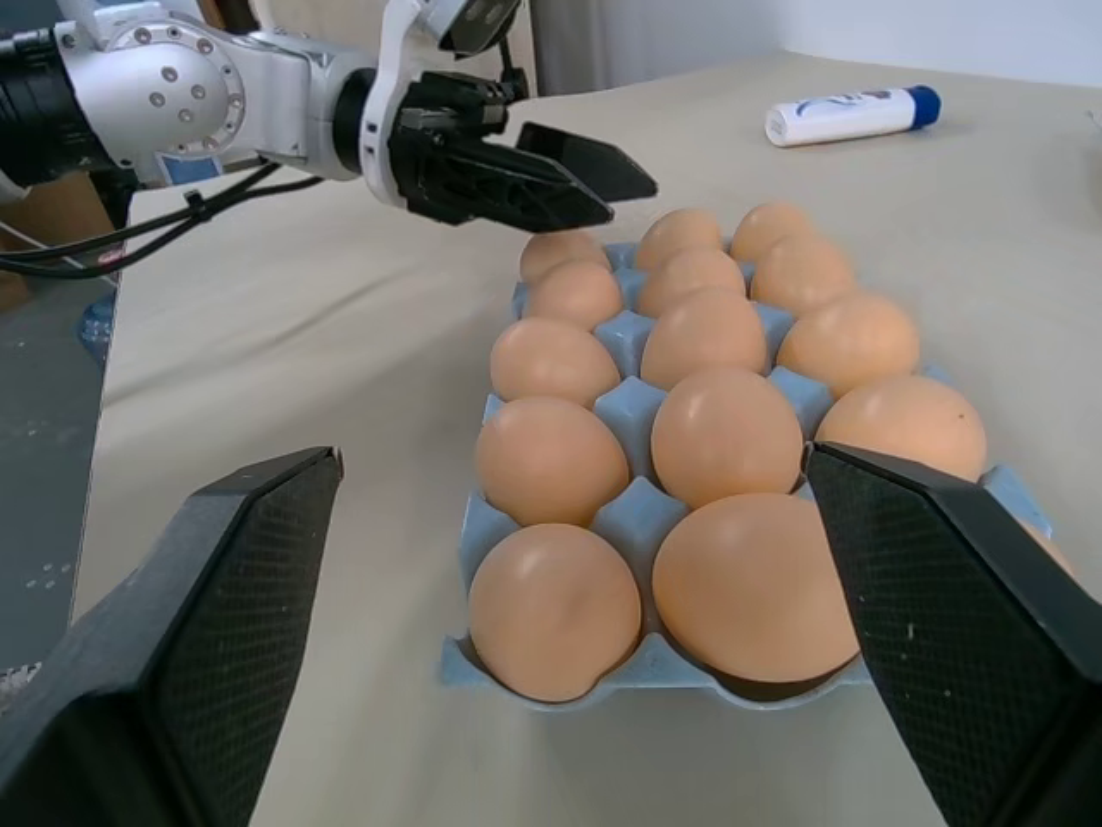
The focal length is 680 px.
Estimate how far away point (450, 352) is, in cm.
33.8
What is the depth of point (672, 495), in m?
0.19
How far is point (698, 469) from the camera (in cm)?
18.4
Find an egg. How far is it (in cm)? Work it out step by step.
Pixel: (557, 610)
Edge pixels: (487, 666), (617, 553)
Size in the image = √((617 − 487)² + (666 − 553)²) = 172 px
Real size ≈ 4.0 cm
Distance from the camera = focal length × real size / size in the image = 680 × 4.0 / 172 = 15.8 cm
